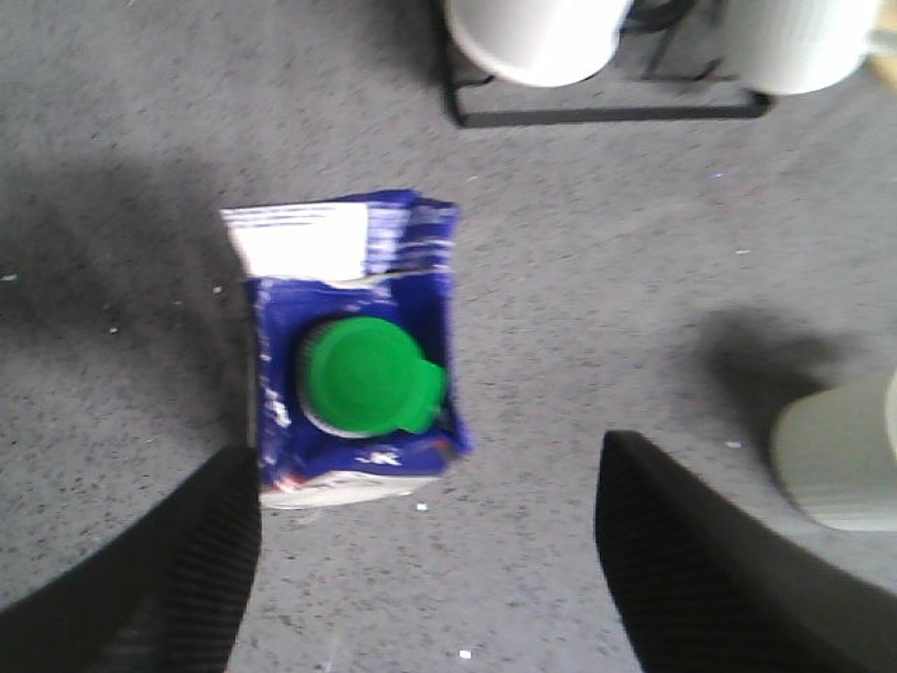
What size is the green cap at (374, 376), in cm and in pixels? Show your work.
True size ≈ 3.8 cm
Edge pixels: (303, 376), (444, 376)
Size in the image = 444 - 303 = 141 px
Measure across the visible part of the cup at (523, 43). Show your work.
True size ≈ 8.9 cm
Edge pixels: (456, 43), (617, 43)
Size in the image = 617 - 456 = 161 px
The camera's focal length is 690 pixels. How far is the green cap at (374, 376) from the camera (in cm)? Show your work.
Distance = focal length * true size / size in the image = 690 * 3.8 / 141 = 18.6 cm
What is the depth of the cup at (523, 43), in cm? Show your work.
Distance = focal length * true size / size in the image = 690 * 8.9 / 161 = 38.1 cm
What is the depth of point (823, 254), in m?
0.466
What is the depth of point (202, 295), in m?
0.381
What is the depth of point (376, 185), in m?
0.423
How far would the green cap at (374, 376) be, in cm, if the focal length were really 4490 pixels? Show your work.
Distance = focal length * true size / size in the image = 4490 * 3.8 / 141 = 121.0 cm
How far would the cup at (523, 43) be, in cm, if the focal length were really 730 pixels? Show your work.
Distance = focal length * true size / size in the image = 730 * 8.9 / 161 = 40.4 cm
